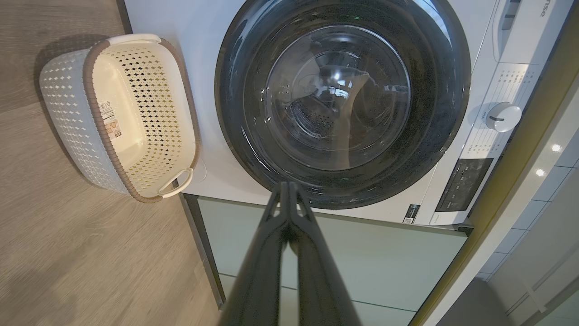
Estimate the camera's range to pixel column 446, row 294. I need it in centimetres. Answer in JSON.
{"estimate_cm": 62.8}
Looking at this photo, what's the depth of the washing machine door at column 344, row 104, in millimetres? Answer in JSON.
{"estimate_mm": 472}
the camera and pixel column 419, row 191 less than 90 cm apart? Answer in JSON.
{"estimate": true}
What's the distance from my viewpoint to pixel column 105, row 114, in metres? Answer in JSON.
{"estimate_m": 0.460}
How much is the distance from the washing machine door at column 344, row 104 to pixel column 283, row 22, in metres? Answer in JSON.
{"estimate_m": 0.196}
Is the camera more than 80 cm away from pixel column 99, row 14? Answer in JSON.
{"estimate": false}
